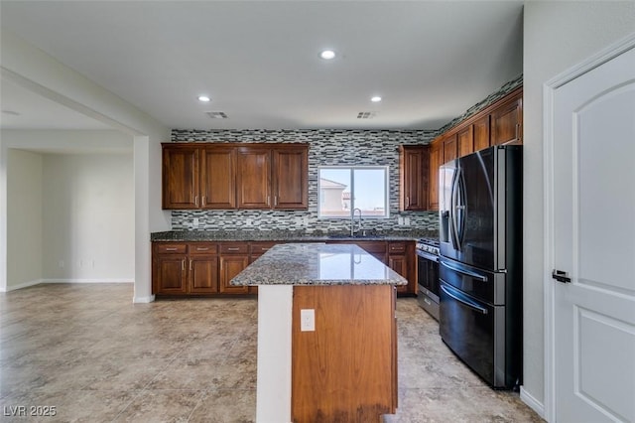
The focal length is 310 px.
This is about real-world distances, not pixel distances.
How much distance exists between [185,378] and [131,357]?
0.72 m

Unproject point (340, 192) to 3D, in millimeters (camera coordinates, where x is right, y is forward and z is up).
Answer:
(397, 5324, 329)

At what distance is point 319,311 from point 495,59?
8.81 feet

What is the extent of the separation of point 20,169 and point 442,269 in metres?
6.81

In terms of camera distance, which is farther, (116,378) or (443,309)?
(443,309)

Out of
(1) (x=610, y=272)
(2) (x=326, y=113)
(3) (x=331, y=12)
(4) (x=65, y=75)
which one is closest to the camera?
(1) (x=610, y=272)

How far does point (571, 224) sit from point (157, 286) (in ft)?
16.0

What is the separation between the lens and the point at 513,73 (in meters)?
3.07

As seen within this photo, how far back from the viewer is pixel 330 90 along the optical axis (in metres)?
3.50

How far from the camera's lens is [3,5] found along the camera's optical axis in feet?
6.85

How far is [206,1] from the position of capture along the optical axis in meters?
2.04

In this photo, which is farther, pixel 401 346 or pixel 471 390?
pixel 401 346

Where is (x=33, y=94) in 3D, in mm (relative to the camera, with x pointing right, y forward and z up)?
(-3260, 3586, 1337)

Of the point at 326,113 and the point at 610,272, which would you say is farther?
the point at 326,113

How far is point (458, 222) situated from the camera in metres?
2.65

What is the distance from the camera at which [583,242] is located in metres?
1.67

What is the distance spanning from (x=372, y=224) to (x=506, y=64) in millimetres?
3003

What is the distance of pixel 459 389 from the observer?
89.0 inches

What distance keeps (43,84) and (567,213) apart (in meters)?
4.04

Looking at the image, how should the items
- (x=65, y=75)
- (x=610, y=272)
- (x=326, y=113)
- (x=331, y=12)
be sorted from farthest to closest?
(x=326, y=113) → (x=65, y=75) → (x=331, y=12) → (x=610, y=272)

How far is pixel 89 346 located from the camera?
3.02 meters

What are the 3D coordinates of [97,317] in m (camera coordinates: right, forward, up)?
(-2.71, 3.86, -1.30)

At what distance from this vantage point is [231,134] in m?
5.21
